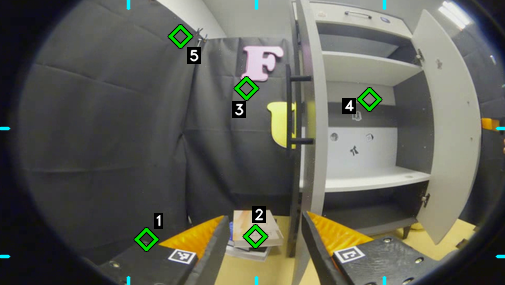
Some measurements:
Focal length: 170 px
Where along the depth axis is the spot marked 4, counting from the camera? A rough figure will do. The depth is 63 cm.
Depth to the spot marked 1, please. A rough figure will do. Roughly 59 cm from the viewpoint.
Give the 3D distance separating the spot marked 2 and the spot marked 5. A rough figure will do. My estimate is 136 cm.
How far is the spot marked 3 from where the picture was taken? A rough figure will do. It's 97 cm away.
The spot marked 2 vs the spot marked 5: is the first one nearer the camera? Yes
